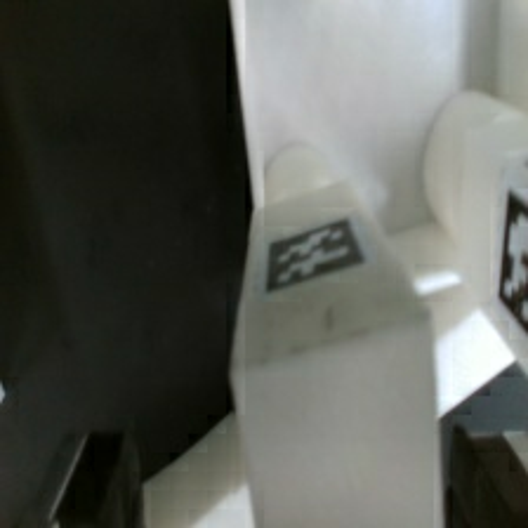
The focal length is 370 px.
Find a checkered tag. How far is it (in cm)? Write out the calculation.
Location: (333, 246)
Edge pixels: (270, 267), (353, 240)
Size in the image = √((353 − 270)² + (267 − 240)²) = 87 px
Actual size ≈ 1.9 cm
Distance from the camera = focal length × actual size ÷ size in the image = 370 × 1.9 ÷ 87 = 8.1 cm
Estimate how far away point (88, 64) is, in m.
0.13
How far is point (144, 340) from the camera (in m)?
0.16
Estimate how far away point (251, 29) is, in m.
0.14
